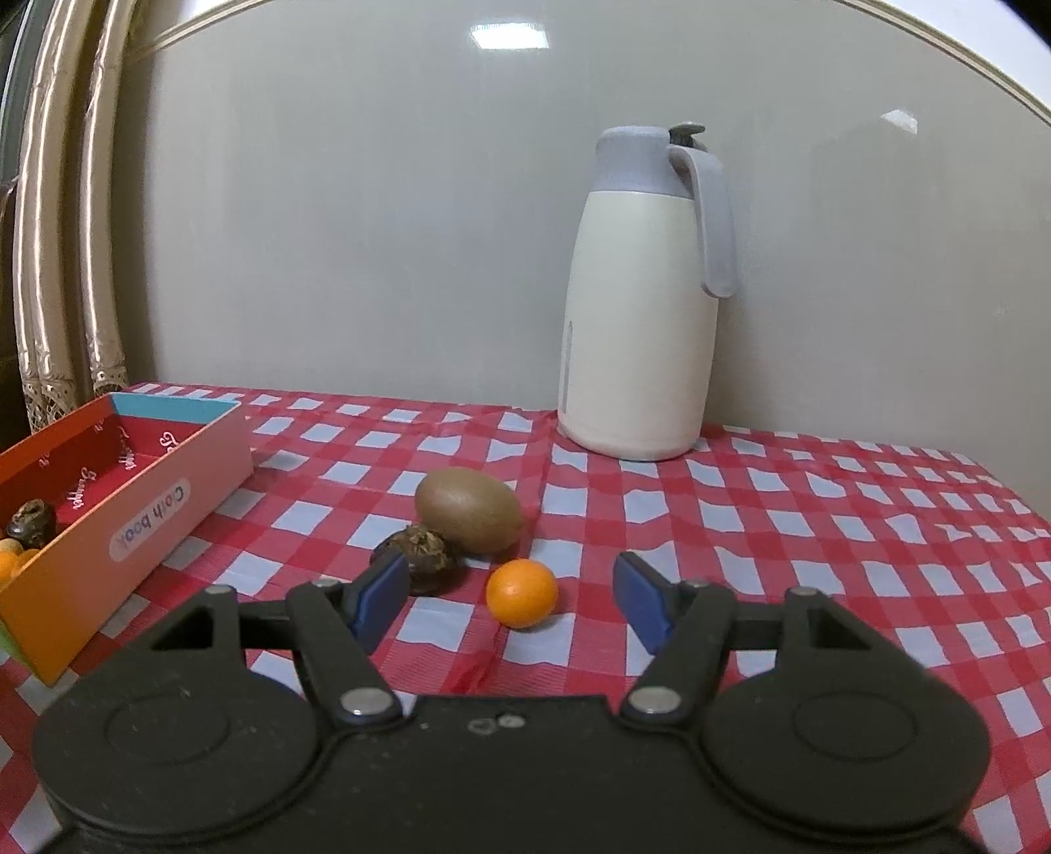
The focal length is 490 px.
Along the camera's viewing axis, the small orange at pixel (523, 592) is 20.8 centimetres out.
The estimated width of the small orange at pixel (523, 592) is 3.3 centimetres.
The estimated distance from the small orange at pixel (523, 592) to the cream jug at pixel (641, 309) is 22.9 centimetres.
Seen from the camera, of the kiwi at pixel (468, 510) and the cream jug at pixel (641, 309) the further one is the cream jug.
